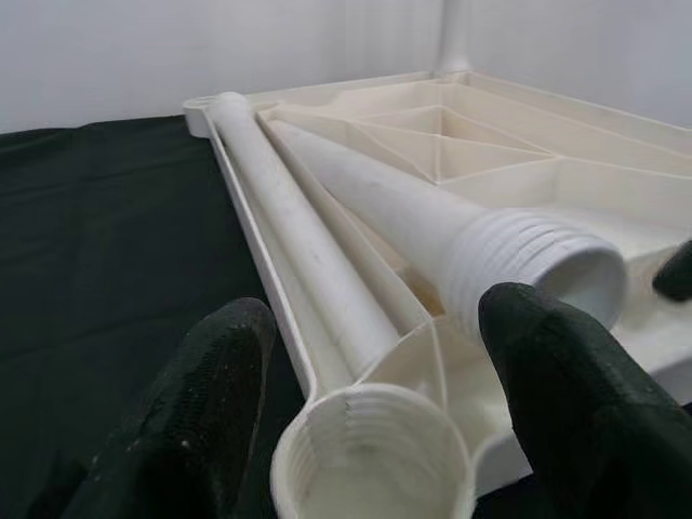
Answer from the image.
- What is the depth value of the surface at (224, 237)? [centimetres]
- 29.0 centimetres.
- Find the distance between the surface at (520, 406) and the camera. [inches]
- 3.1 inches.
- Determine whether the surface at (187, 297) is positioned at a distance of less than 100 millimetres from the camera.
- No.
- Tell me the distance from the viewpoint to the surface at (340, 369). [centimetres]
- 14.1 centimetres.
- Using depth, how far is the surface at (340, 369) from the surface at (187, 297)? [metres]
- 0.136 metres.
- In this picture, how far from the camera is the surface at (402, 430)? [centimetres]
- 13.0 centimetres.
